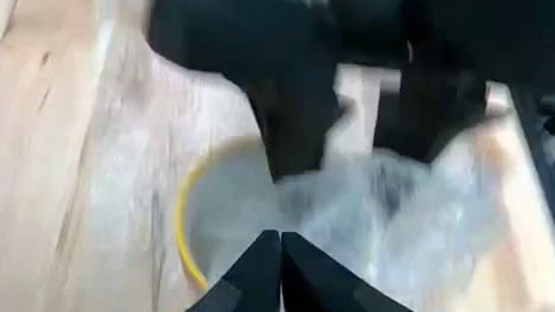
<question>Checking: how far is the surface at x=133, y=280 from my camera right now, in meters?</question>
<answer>0.251 m</answer>
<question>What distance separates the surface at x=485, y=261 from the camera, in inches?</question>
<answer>11.9 in</answer>
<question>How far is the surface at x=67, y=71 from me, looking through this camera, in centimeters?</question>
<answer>33.2 cm</answer>
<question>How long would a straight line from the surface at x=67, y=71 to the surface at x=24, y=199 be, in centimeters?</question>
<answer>12.5 cm</answer>
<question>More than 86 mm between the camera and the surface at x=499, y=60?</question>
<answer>yep</answer>
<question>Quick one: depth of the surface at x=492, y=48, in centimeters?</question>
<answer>14.1 cm</answer>
